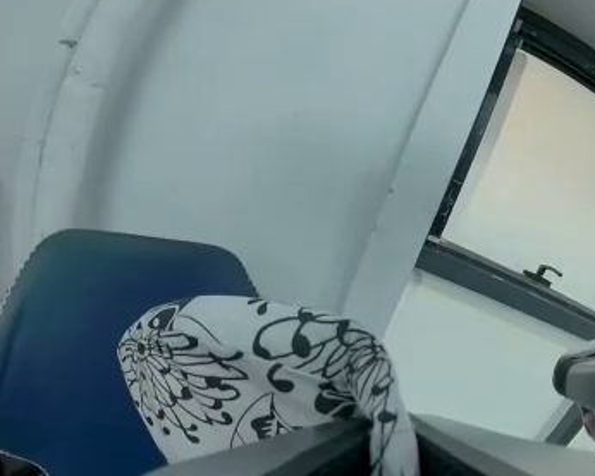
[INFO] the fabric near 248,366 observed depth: 0.113 m
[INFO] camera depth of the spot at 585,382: 0.064 m
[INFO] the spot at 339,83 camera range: 0.393 m
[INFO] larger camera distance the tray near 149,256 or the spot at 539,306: Not found
